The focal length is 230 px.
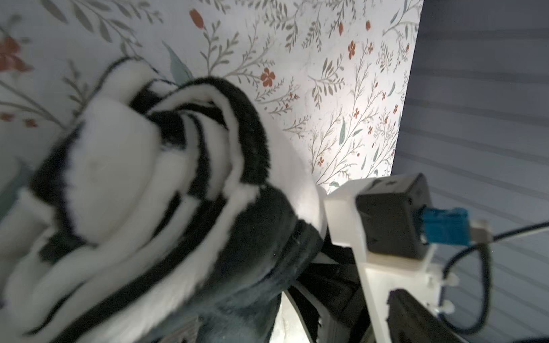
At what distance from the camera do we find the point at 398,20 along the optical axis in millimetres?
299

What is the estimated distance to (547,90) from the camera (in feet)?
1.00

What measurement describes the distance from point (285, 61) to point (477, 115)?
0.40 metres

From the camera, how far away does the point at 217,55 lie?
0.15 meters

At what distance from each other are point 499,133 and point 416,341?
0.46 metres

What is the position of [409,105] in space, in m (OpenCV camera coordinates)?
(0.280, -0.128, 0.450)

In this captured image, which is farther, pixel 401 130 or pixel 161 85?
pixel 401 130

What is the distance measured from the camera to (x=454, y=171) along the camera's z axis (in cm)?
43.2

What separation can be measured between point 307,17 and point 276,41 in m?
0.04

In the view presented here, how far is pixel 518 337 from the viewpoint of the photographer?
452 millimetres

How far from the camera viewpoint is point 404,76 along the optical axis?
0.37m

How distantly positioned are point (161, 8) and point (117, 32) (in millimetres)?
25

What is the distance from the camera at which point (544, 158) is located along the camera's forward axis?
33.1 cm

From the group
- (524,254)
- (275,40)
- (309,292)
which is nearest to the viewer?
(309,292)

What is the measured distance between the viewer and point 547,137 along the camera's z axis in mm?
321

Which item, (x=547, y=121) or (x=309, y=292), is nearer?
(x=309, y=292)

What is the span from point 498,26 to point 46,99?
0.52 metres

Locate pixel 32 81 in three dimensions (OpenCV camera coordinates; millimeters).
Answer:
(-99, -35, 100)

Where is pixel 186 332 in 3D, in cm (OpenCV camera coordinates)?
(-3.2, 5.6, 8.5)

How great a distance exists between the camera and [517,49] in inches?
12.34

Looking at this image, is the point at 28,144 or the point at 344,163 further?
the point at 344,163

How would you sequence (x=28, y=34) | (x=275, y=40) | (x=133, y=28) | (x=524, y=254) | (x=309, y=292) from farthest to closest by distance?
1. (x=524, y=254)
2. (x=275, y=40)
3. (x=309, y=292)
4. (x=133, y=28)
5. (x=28, y=34)

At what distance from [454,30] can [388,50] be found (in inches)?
6.50
